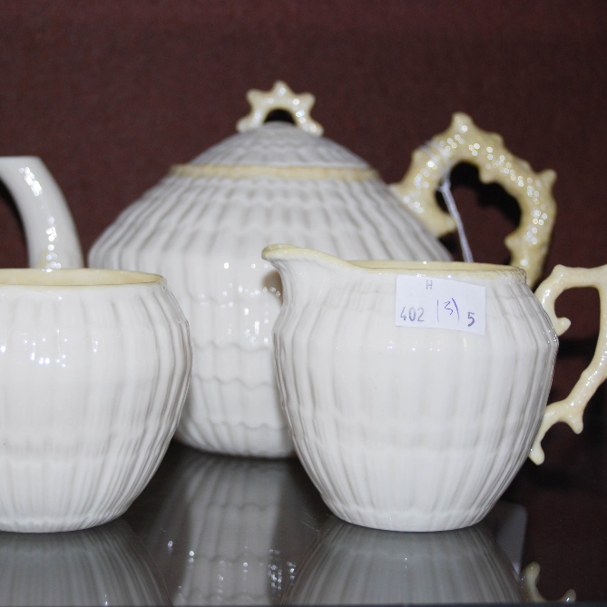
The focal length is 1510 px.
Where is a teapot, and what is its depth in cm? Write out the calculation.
Pixel: (262, 212)
Opposite edges: (31, 262), (548, 171)
Span in the image = √((548 − 31)² + (262 − 171)²) = 525 px
Actual span ≈ 19.2 cm
Distance = focal length × actual span / span in the image = 1510 × 19.2 / 525 = 55.2 cm
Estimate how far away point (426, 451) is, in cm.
46.7
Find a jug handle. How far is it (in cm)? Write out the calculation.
Pixel: (602, 343)
Opposite edges: (541, 463), (599, 267)
Span in the image = √((599 − 541)² + (463 − 267)²) = 204 px
Actual span ≈ 6.8 cm
Distance = focal length × actual span / span in the image = 1510 × 6.8 / 204 = 50.3 cm
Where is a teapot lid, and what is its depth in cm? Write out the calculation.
Pixel: (280, 136)
Opposite edges: (197, 156), (367, 163)
Span in the image = √((367 − 197)² + (163 − 156)²) = 170 px
Actual span ≈ 6.4 cm
Distance = focal length × actual span / span in the image = 1510 × 6.4 / 170 = 56.8 cm
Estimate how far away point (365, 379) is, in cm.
46.4
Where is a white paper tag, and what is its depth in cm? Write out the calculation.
Pixel: (440, 304)
Opposite edges: (395, 297), (485, 311)
Span in the image = √((485 − 395)² + (311 − 297)²) = 91 px
Actual span ≈ 2.8 cm
Distance = focal length × actual span / span in the image = 1510 × 2.8 / 91 = 46.5 cm
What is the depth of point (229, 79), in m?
0.63
